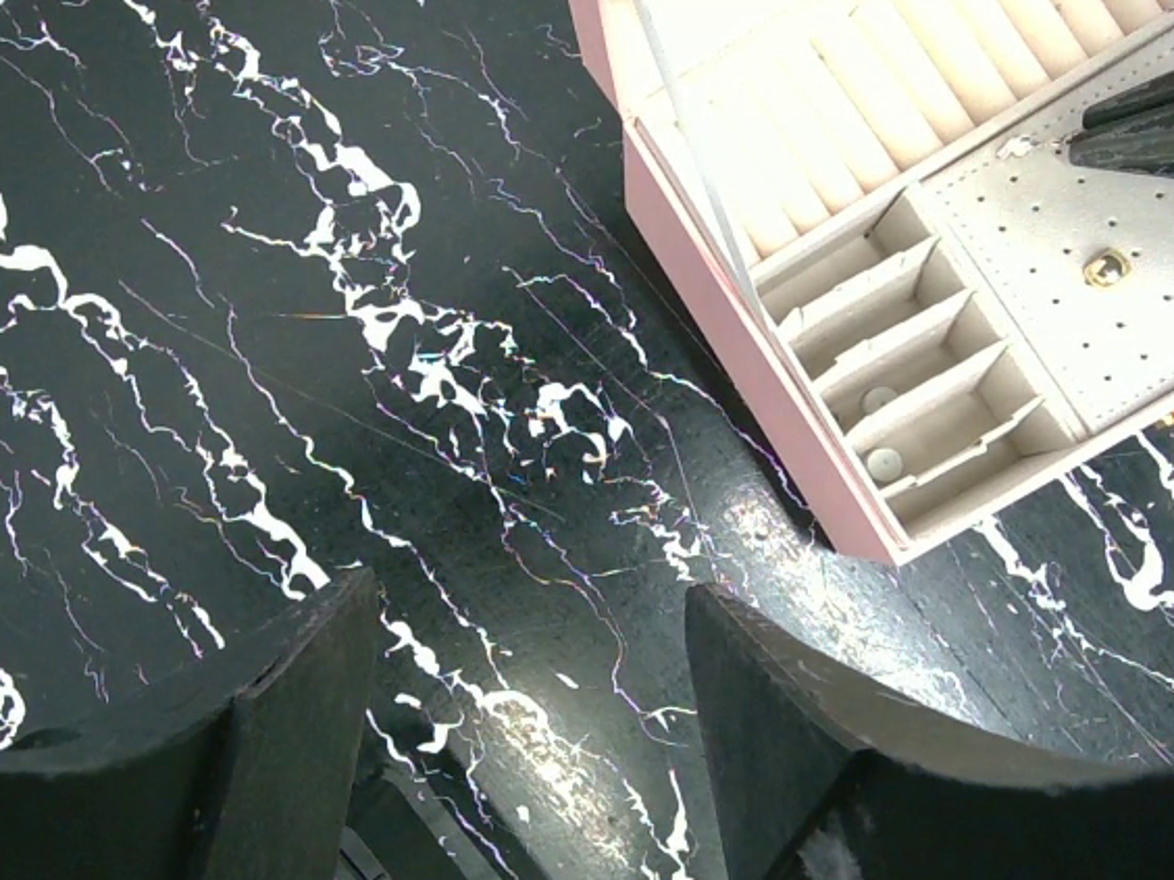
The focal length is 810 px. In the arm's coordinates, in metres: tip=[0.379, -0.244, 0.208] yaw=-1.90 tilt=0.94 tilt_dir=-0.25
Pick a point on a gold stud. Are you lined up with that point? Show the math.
Gold stud: at (1110, 265)
Where the gripper would land if it went straight down: (581, 567)
Gap right in the picture ≈ 0.168 m
Gap up in the picture ≈ 0.099 m
Picture right, in the arm's axes = (cos(yaw), sin(yaw)) = (cos(-1.90), sin(-1.90)) = (-0.323, -0.946)
Picture up, in the arm's axes = (-sin(yaw), cos(yaw)) = (0.946, -0.323)
Move = gap right · picture right + gap up · picture up = 0.168 · (-0.323, -0.946) + 0.099 · (0.946, -0.323) = (0.039, -0.191) m
Target = tip + move = (0.379, -0.244) + (0.039, -0.191) = (0.418, -0.435) m
Length of the move = √(0.039² + (-0.191)²) = 0.195 m
Lined up (within 0.02 m)? 0.195 ≥ 0.02, so no
